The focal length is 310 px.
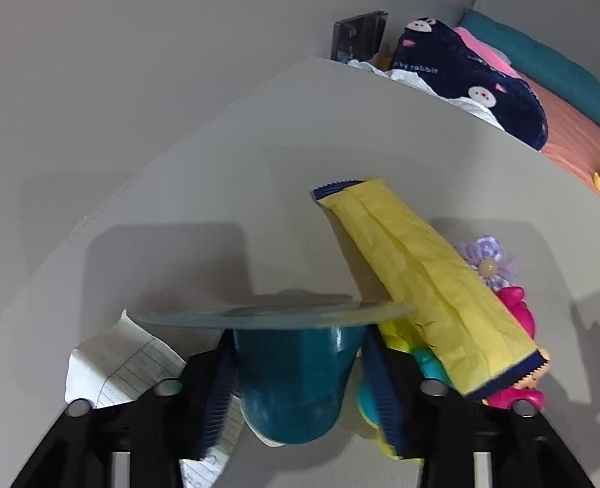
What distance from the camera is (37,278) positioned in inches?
5.90

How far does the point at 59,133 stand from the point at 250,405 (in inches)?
6.90

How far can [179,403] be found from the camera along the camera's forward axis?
68 millimetres

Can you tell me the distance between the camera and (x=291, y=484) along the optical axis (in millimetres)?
103

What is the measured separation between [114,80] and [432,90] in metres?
0.45

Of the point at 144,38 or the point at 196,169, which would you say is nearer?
the point at 144,38

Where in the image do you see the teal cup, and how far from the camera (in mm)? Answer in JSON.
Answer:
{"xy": [297, 381], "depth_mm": 93}

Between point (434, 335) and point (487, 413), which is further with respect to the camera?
point (434, 335)

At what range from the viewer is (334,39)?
34.6 centimetres

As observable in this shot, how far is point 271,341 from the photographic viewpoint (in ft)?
0.31

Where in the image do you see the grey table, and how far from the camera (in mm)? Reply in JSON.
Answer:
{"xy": [480, 147], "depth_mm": 244}

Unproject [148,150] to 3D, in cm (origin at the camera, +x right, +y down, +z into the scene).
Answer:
(-11.1, -7.0, 20.6)

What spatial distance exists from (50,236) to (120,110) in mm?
93

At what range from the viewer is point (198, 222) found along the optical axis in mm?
179

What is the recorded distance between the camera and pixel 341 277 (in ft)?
0.53

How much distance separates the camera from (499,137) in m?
0.26

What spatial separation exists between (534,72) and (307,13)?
5.374 feet

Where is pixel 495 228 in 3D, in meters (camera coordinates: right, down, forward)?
(0.136, -0.012, 0.188)

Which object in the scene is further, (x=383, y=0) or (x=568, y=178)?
(x=383, y=0)
